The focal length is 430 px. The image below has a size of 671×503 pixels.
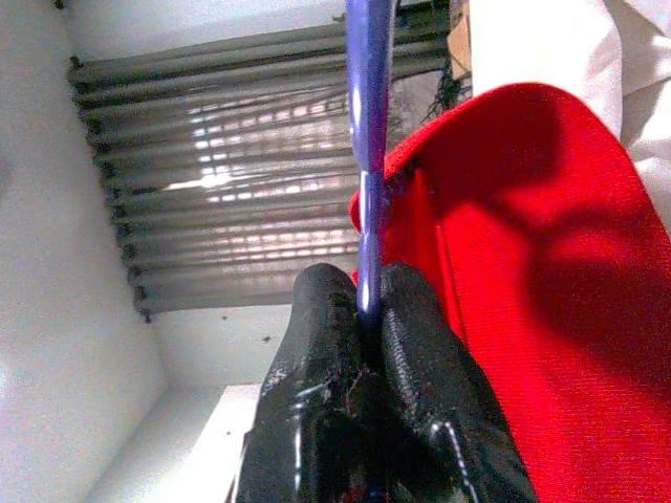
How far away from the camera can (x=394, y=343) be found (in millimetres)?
68

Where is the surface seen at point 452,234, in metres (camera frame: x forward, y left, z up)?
(0.153, -0.042, 0.005)

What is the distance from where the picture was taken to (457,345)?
2.66 inches

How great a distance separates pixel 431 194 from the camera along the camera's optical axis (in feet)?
0.494

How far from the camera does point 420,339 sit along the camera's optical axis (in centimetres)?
6.7

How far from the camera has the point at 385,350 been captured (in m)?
0.070

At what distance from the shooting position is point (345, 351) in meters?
0.066

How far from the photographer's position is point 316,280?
84 mm

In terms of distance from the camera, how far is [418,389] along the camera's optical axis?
61mm

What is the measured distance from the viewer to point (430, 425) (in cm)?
5.7

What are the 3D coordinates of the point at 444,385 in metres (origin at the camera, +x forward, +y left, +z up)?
(0.060, -0.015, -0.020)

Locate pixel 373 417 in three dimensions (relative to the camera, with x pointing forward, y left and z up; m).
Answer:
(0.062, -0.005, -0.025)
